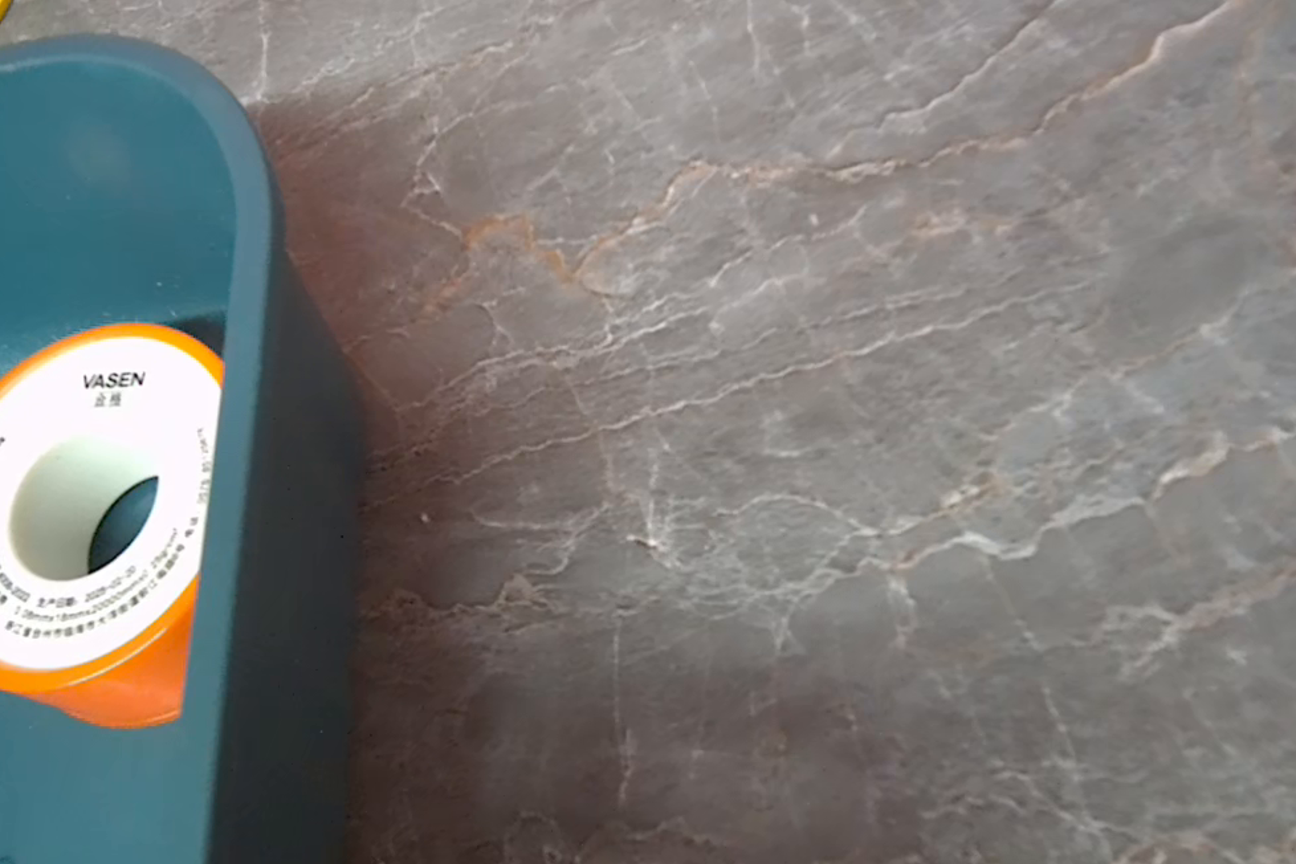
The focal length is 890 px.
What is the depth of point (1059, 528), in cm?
15.9
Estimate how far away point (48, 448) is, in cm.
17.4
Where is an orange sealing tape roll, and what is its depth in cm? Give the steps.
Pixel: (56, 610)
Edge pixels: (35, 699), (86, 332)
Apparent size = sqrt((86 - 35)^2 + (699 - 332)^2) = 371 px
Actual size: about 6.9 cm
Distance from the camera = focal length * actual size / apparent size = 890 * 6.9 / 371 = 16.6 cm
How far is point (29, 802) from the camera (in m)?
0.17
